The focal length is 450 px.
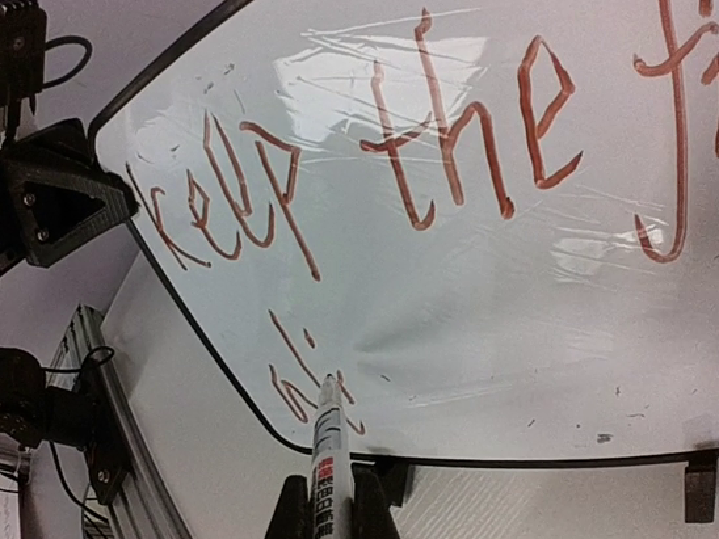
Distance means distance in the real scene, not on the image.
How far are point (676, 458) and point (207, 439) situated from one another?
326 mm

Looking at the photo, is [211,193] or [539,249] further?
[211,193]

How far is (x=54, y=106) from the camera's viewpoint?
1.433 ft

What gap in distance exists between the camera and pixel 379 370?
7.09 inches

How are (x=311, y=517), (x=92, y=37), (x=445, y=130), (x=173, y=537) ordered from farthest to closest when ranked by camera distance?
(x=92, y=37)
(x=173, y=537)
(x=445, y=130)
(x=311, y=517)

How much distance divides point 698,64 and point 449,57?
0.204 feet

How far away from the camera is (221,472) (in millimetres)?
315

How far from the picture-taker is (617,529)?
0.156 metres

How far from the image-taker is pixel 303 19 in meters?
0.111

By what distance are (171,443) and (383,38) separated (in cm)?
38.3

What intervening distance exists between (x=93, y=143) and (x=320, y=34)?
0.421 ft

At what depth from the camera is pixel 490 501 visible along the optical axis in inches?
7.76

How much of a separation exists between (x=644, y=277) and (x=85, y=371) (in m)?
0.577

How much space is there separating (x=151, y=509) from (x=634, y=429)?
37.7 centimetres

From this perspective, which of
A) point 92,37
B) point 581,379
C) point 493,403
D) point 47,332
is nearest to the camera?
point 581,379

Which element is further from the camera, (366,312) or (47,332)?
(47,332)

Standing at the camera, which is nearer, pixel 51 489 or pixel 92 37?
pixel 92 37

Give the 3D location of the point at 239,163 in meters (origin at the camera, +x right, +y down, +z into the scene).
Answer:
(-0.041, -0.037, 0.150)

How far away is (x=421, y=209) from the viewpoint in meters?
0.131

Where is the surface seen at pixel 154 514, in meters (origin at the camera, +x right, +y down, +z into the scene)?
(-0.177, 0.217, 0.329)

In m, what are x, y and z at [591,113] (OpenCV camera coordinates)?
(0.057, -0.037, 0.096)

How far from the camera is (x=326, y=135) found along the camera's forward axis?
13.0cm

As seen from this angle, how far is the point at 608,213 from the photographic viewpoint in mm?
107
